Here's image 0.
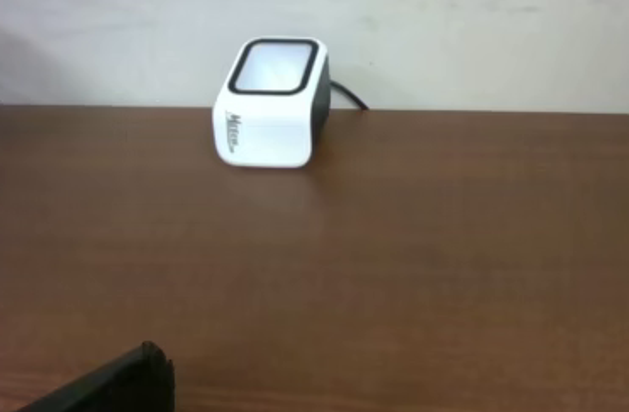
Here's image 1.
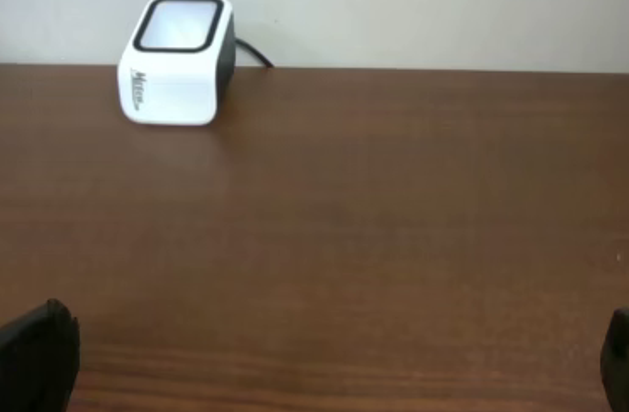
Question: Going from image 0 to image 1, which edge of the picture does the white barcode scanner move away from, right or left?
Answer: right

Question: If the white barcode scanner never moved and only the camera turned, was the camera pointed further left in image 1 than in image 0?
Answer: no

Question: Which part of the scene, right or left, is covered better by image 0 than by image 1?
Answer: left

